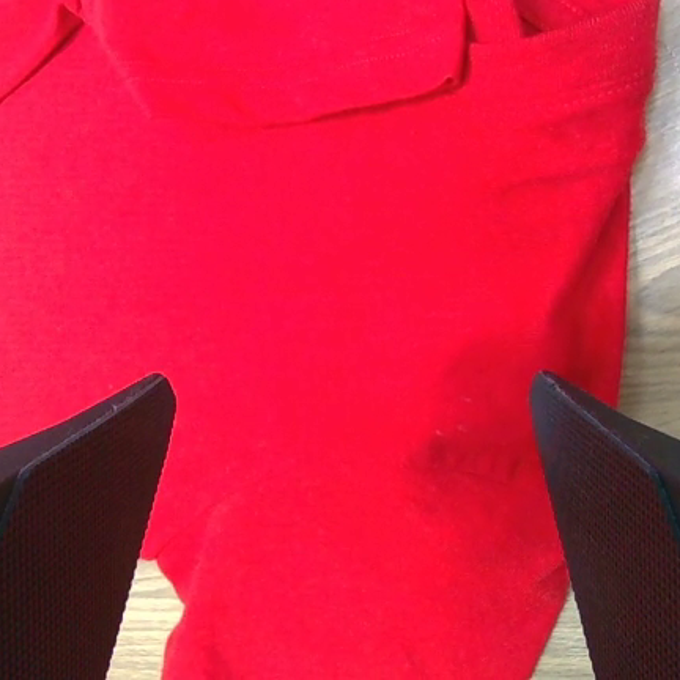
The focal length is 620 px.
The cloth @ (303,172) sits ten centimetres from the gripper's fingertips.
